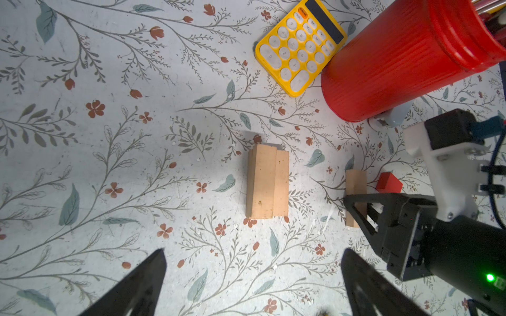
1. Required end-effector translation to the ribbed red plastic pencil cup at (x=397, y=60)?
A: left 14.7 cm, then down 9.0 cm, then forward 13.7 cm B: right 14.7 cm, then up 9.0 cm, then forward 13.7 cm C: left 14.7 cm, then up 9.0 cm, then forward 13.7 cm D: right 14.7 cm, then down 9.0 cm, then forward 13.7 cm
B: right 14.7 cm, then up 9.0 cm, then forward 13.7 cm
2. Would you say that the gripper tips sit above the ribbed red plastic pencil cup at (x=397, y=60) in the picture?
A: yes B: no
B: no
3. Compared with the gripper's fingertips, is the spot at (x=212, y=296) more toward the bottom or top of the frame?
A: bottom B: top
A: bottom
